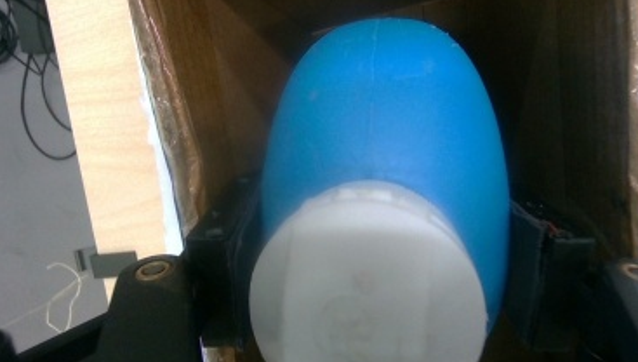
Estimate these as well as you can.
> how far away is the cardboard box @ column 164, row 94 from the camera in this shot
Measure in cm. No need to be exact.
9 cm.
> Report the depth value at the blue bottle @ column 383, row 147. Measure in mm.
70 mm.
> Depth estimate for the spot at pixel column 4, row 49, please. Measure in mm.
1123 mm.
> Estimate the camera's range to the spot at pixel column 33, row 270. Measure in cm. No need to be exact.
123 cm.
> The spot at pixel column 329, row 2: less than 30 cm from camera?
Yes.
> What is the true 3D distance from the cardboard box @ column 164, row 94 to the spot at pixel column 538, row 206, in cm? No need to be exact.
9 cm.
